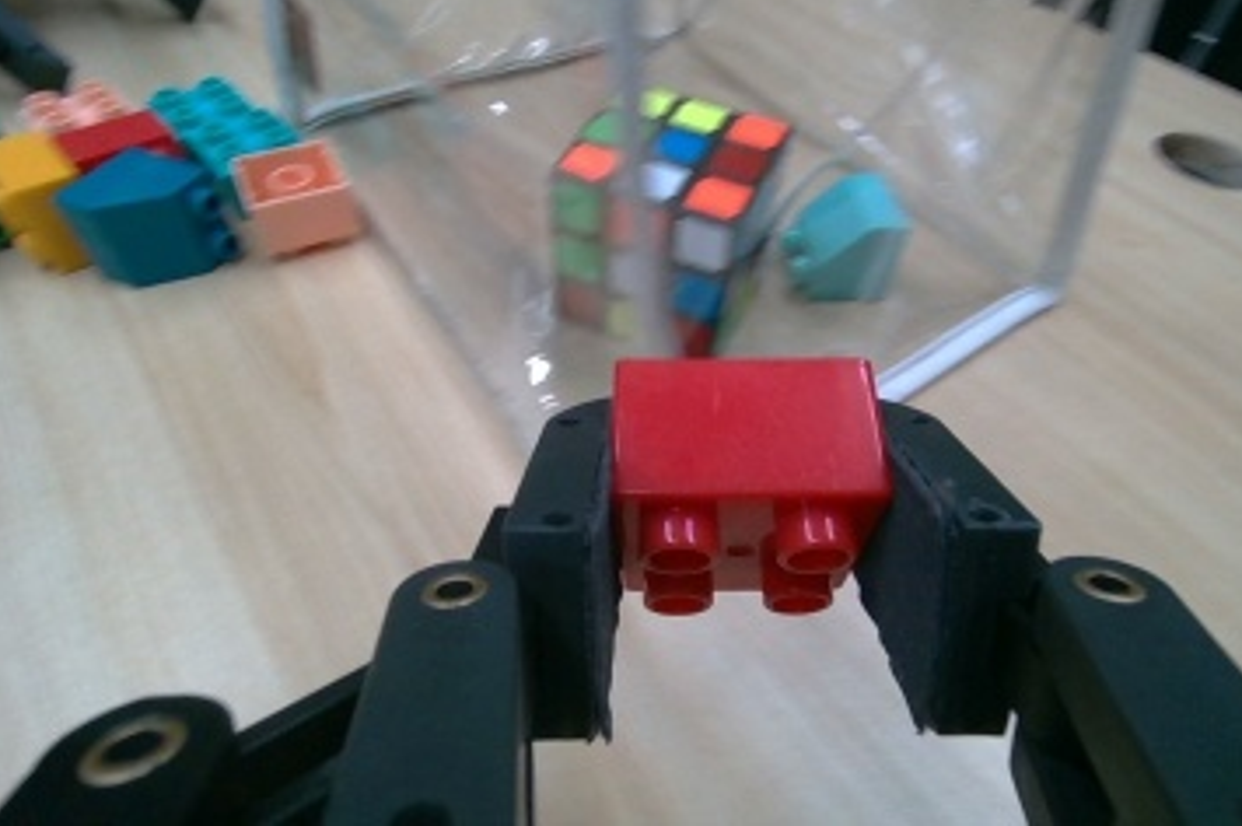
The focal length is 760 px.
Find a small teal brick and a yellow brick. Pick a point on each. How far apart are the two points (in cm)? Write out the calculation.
Small teal brick: pixel (141, 208), depth ~ 23.0 cm
Yellow brick: pixel (19, 173), depth ~ 23.2 cm
Offset in the image plane ~ 4.0 cm
Depth offset = 23.2 - 23.0 = 0.2 cm
Straight-line distance = sqrt(offset in the image plane**2 + depth offset**2) = sqrt(4.0**2 + 0.2**2) = 4.0 cm
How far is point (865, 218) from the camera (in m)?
0.250
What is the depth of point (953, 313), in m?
0.271
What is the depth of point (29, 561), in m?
0.185
